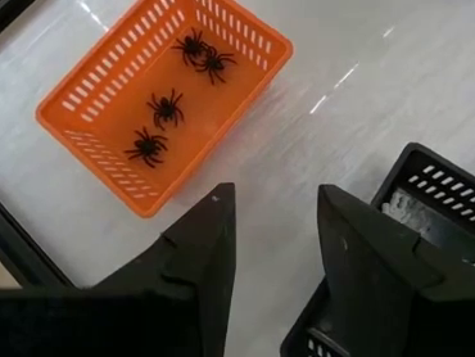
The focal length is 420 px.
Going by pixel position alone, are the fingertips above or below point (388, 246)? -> above
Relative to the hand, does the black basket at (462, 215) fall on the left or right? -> right
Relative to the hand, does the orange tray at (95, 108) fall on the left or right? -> left
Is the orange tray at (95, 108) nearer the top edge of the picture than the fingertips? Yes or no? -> yes
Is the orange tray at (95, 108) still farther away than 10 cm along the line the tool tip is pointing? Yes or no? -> yes
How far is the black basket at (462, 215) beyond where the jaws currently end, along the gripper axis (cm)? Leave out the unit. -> 15.3
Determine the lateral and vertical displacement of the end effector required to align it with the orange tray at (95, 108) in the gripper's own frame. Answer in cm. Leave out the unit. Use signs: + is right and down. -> [-12.3, 3.9]
